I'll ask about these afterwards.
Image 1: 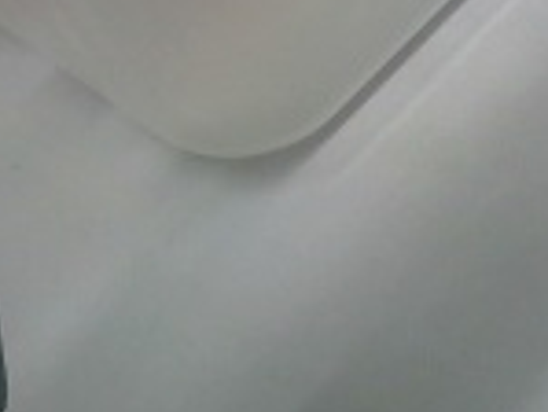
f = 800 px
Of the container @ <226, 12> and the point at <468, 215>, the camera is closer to the container @ <226, 12>.
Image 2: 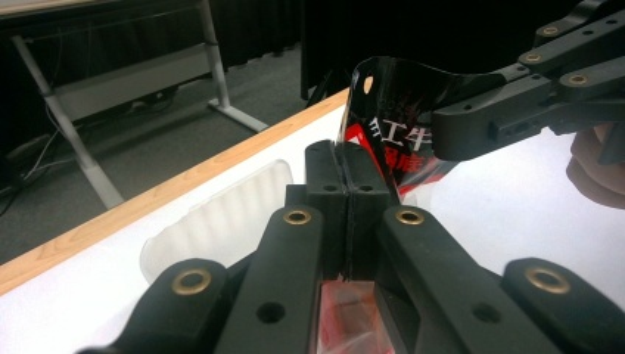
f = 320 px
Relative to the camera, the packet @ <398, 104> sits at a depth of 0.131 m.
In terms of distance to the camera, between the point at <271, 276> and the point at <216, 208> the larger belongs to the point at <216, 208>.
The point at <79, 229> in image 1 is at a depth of 0.157 m.
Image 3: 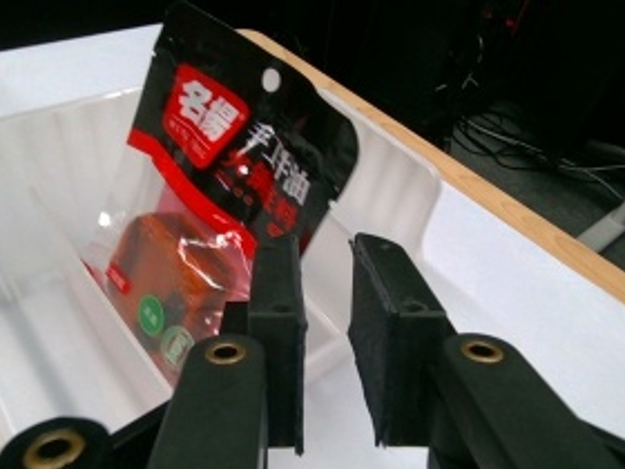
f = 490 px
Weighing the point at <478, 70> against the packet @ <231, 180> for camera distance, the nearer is the packet @ <231, 180>.
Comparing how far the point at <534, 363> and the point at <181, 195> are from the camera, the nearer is the point at <181, 195>.
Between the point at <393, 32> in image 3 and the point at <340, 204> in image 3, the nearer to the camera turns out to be the point at <340, 204> in image 3.
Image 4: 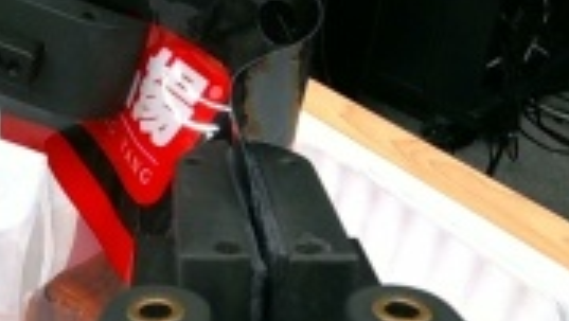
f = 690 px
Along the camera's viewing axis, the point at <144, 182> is 0.124 m out.
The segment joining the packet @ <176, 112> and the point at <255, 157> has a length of 0.024 m.
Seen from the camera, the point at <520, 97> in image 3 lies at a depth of 1.839 m.
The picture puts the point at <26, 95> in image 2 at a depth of 1.491 m.
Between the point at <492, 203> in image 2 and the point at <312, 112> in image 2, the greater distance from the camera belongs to the point at <312, 112> in image 2.
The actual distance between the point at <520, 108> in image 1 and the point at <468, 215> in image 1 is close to 0.025 m.
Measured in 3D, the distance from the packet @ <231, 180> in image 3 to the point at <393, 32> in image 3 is 1.538 m.
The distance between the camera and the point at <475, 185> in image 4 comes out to 0.448 m.
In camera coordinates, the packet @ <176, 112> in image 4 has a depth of 0.122 m.
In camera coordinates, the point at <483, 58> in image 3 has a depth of 1.755 m.
